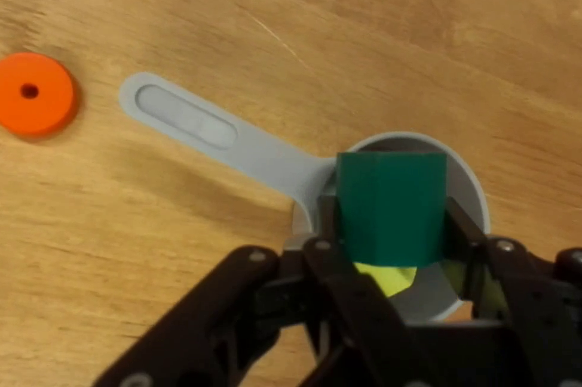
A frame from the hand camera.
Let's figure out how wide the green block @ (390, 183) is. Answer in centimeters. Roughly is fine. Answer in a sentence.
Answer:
The breadth of the green block @ (390, 183) is about 4 centimeters.
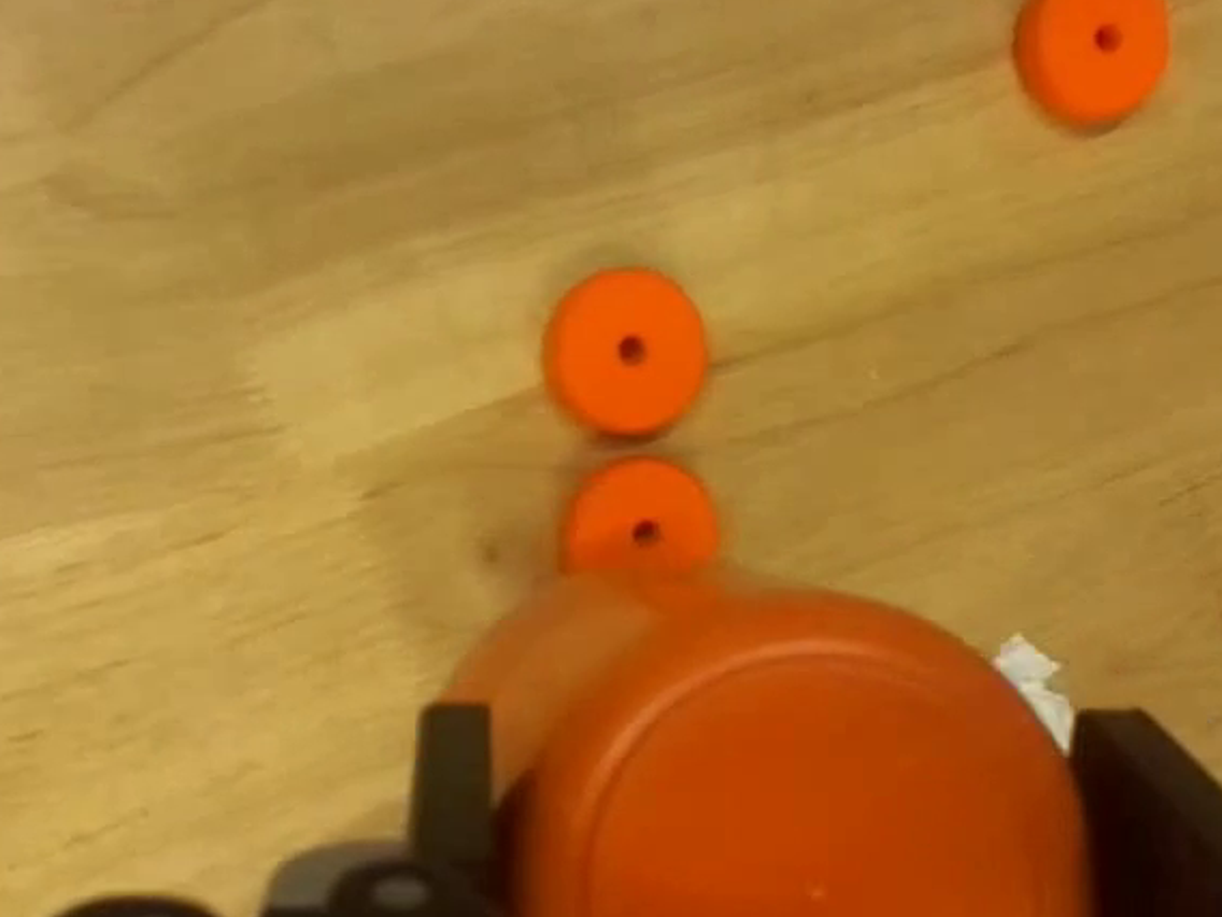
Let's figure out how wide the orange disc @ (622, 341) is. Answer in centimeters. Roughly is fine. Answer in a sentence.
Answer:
The breadth of the orange disc @ (622, 341) is about 4 centimeters.
